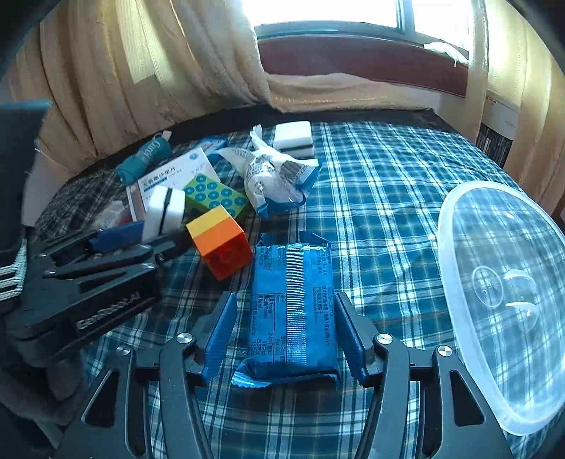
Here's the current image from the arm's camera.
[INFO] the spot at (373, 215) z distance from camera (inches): 6.8
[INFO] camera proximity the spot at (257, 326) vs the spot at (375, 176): spot at (257, 326)
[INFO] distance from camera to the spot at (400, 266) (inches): 5.5
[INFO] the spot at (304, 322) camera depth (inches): 4.1
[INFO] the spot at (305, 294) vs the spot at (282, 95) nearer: spot at (305, 294)
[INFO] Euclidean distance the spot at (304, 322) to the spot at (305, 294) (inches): 0.6
